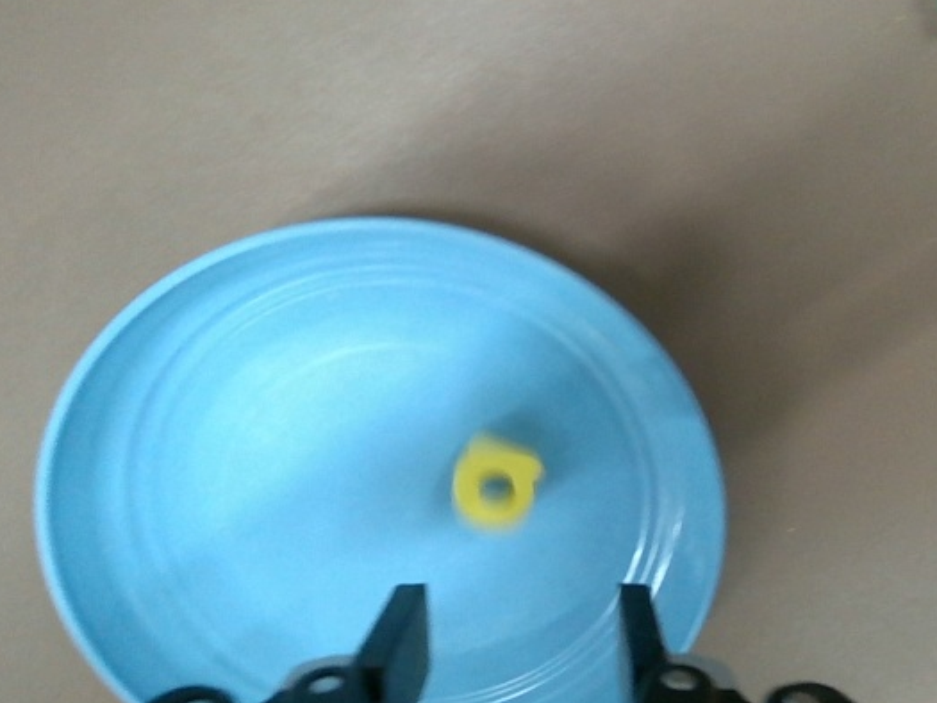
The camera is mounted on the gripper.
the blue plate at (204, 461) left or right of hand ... left
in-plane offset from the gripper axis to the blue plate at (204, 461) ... left 10.0 cm, then up 2.7 cm
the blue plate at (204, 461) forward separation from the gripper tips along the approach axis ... 4.9 cm
